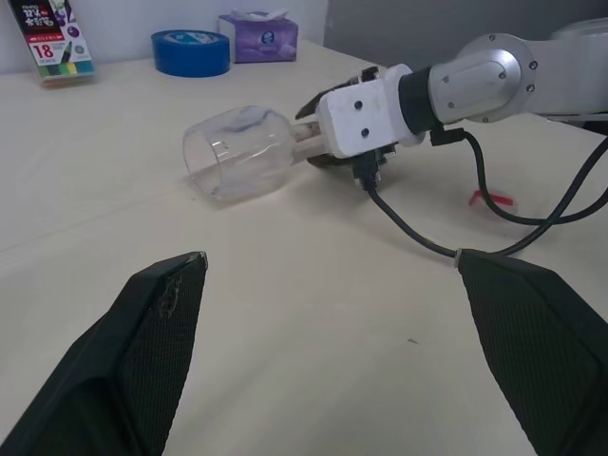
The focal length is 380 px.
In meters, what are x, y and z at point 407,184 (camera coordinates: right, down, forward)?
(0.095, -0.041, 0.352)

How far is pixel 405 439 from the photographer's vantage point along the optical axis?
0.542ft

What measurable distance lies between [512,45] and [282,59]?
20.06 inches

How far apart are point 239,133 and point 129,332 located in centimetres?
25.2

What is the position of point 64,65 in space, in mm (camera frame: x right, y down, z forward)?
(-306, -208, 472)

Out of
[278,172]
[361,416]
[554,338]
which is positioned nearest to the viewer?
[554,338]

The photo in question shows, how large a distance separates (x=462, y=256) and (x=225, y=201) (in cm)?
24.0

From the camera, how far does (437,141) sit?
0.973 ft

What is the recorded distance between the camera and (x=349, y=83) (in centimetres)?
29.2

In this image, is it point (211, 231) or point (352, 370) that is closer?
point (352, 370)

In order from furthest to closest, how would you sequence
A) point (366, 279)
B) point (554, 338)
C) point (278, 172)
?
point (278, 172) > point (366, 279) > point (554, 338)

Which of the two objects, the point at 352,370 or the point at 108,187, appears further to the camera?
the point at 108,187

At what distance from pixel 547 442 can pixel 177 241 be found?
0.245m

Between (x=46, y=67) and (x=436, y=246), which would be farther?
(x=46, y=67)

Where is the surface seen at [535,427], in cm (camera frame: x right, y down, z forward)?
(4.4, 3.8, 7.1)

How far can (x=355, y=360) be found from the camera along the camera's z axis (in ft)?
0.655

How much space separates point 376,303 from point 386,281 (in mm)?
21

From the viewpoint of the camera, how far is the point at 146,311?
0.221 feet

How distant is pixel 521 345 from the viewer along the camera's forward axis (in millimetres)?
75

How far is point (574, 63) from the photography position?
0.717ft

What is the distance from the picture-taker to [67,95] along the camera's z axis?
47.2 cm

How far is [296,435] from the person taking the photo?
0.544ft
